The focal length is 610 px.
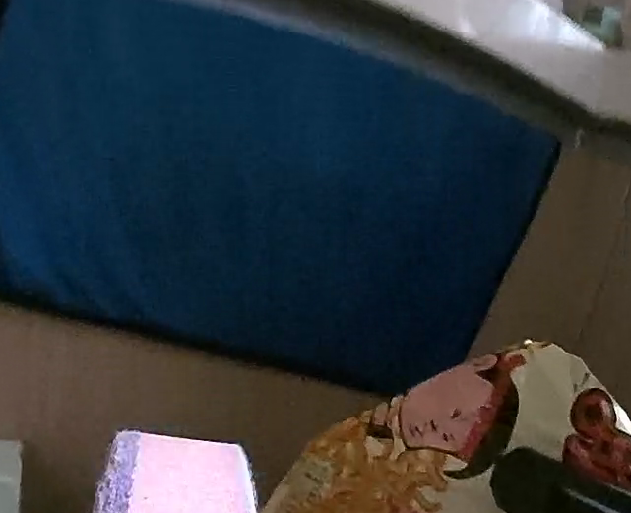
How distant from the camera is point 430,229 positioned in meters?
0.399

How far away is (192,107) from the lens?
1.030ft

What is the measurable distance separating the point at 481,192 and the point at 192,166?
7.84 inches

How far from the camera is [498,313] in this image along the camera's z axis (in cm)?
44.9

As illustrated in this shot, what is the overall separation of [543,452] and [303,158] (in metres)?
0.231

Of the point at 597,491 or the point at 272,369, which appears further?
the point at 272,369

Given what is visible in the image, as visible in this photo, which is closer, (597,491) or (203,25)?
(597,491)

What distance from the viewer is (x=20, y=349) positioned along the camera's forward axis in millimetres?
315

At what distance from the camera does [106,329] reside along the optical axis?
335 millimetres

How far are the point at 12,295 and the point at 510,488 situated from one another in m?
0.264

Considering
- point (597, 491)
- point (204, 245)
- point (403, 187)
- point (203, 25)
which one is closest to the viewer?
point (597, 491)

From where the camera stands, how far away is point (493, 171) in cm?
40.9

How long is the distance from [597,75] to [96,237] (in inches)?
14.23

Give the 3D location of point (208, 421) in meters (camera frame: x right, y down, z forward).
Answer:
(-0.069, 0.108, 0.381)

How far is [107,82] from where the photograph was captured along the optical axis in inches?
11.48

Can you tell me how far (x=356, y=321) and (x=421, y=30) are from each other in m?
0.193

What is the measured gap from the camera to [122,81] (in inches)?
11.59

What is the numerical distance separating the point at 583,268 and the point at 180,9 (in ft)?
1.058

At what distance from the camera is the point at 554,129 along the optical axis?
0.439 meters

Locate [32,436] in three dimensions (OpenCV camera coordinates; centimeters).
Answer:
(-17.3, 10.8, 33.1)

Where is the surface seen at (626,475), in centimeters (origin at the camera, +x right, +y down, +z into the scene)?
(8.7, 5.0, 14.1)

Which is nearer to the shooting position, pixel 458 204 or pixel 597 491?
pixel 597 491

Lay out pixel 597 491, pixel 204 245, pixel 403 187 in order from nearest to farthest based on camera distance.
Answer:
pixel 597 491 → pixel 204 245 → pixel 403 187
